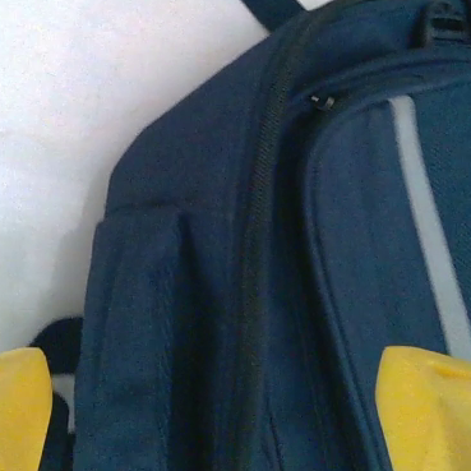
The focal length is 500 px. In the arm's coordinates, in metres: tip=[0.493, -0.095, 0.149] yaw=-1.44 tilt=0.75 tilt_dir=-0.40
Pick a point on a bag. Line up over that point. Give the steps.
Bag: pixel (391, 178)
Where the gripper would land: (125, 339)
Offset right in the picture ~ 0.109 m
Offset up in the picture ~ 0.056 m
Picture right, in the arm's axes = (cos(yaw), sin(yaw)) = (cos(-1.44), sin(-1.44)) = (0.130, -0.991)
Picture up, in the arm's axes = (-sin(yaw), cos(yaw)) = (0.991, 0.130)
Move = offset right * picture right + offset up * picture up = 0.109 * (0.130, -0.991) + 0.056 * (0.991, 0.130) = (0.070, -0.101) m
Target = tip + move = (0.493, -0.095) + (0.070, -0.101) = (0.563, -0.196) m
Length of the move = sqrt(0.070**2 + (-0.101)**2) = 0.123 m
Lined up already (within 0.02 m)? 0.123 >= 0.02, so no
